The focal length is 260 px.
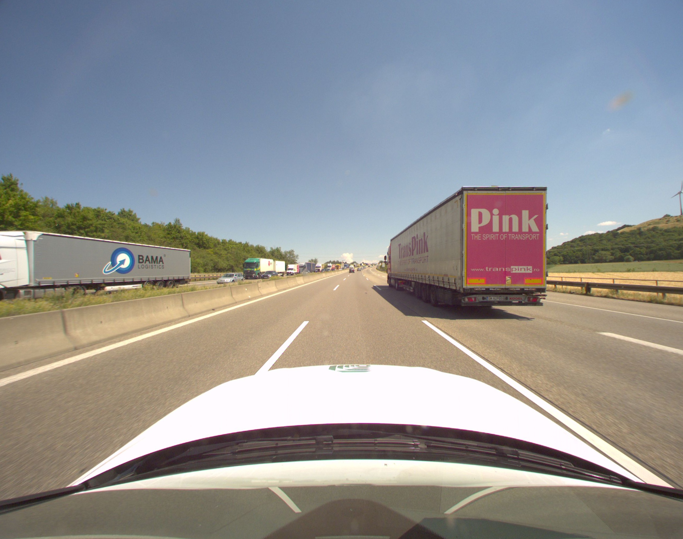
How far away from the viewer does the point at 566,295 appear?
14.1 metres

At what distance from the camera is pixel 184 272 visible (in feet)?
88.5

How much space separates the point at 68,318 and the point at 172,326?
7.18 feet

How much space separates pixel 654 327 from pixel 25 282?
2675 cm

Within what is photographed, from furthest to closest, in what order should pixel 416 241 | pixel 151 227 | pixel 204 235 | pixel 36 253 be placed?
pixel 204 235, pixel 151 227, pixel 36 253, pixel 416 241

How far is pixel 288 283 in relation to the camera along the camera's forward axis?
2293 cm

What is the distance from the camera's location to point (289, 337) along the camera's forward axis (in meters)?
5.83

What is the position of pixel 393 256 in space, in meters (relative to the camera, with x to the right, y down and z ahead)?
(3.69, -0.86, 19.85)

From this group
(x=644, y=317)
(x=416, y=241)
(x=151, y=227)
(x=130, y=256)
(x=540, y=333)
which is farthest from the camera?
(x=151, y=227)

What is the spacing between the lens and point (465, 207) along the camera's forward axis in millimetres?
7529

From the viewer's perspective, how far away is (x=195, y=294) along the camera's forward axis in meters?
9.36

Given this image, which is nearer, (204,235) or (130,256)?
(130,256)

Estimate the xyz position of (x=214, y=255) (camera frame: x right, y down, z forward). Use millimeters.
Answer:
(-37528, -3631, 72958)

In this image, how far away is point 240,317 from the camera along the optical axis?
8429 mm

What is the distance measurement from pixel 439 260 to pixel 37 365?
34.3 feet

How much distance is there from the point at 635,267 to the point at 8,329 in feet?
300

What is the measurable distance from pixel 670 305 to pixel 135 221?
8313 cm

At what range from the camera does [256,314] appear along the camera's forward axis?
8.84 meters

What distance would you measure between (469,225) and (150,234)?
70241 millimetres

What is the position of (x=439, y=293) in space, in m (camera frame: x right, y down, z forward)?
(3.62, 0.97, 9.92)

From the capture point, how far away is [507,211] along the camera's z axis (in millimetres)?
6859

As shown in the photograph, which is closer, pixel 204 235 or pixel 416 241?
pixel 416 241
